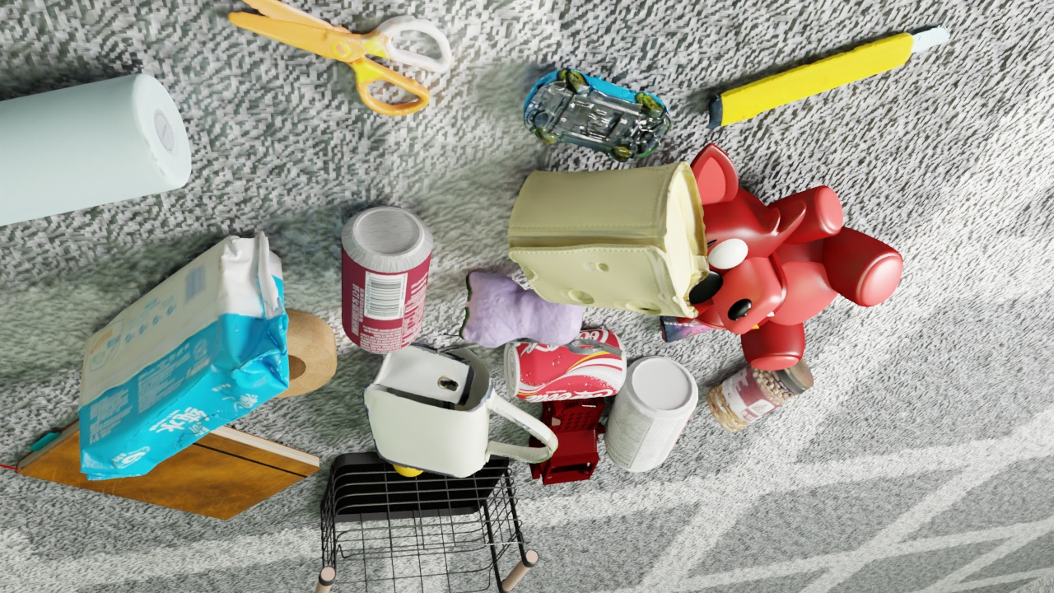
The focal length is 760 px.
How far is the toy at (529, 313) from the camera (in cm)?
61.6
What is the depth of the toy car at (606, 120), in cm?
49.3
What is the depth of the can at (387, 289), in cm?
56.5
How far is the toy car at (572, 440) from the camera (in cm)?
84.4
